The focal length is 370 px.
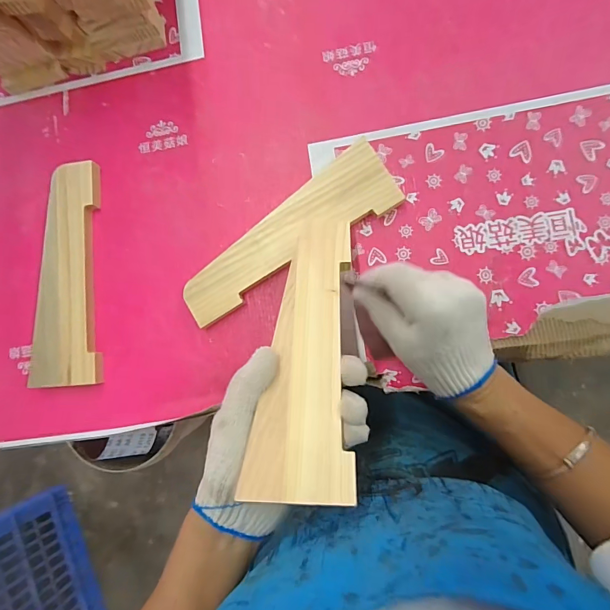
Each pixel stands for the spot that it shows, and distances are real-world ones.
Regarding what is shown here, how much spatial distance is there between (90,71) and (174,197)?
0.180 metres

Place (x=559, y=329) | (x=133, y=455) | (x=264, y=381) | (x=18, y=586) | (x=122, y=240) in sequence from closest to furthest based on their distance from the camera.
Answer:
(x=264, y=381) → (x=559, y=329) → (x=122, y=240) → (x=133, y=455) → (x=18, y=586)

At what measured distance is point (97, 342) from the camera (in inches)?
16.20

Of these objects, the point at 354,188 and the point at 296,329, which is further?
the point at 354,188

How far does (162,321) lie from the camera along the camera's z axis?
407mm

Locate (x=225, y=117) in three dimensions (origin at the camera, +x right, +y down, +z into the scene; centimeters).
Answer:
(-8.8, -20.8, 41.4)

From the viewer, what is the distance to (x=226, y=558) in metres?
0.270

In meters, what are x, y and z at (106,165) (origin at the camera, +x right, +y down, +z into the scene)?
(-0.226, -0.159, 0.428)

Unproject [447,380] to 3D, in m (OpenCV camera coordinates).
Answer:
(0.117, 0.062, 0.308)

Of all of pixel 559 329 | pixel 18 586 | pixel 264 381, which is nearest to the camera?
pixel 264 381

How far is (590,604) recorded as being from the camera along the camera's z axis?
0.171m

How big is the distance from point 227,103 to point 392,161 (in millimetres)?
192

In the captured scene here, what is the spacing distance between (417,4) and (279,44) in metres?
0.154

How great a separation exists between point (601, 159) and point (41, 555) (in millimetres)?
1515

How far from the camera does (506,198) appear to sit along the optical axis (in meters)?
0.378

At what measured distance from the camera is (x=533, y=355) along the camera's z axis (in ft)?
1.219

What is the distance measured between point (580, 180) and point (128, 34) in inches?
19.45

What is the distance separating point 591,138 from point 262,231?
34.1 cm

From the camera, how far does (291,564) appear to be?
0.224 metres

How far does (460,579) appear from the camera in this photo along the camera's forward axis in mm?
178

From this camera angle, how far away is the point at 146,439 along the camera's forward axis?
0.843 m

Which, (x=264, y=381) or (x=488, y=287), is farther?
(x=488, y=287)

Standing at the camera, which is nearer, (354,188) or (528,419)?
(528,419)
